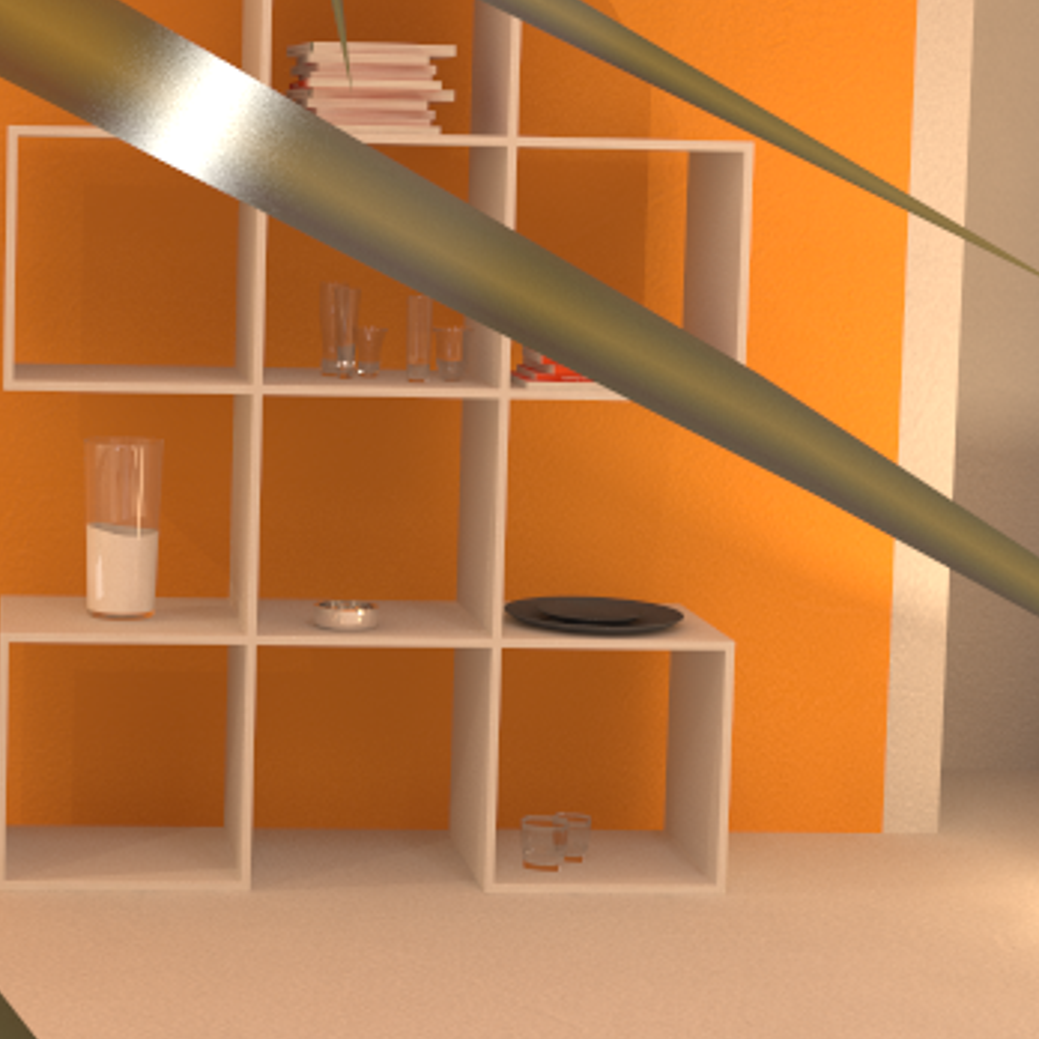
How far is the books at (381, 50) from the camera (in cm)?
430.4
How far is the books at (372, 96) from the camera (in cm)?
430.9
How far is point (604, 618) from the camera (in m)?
4.381
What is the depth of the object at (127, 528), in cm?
434.9
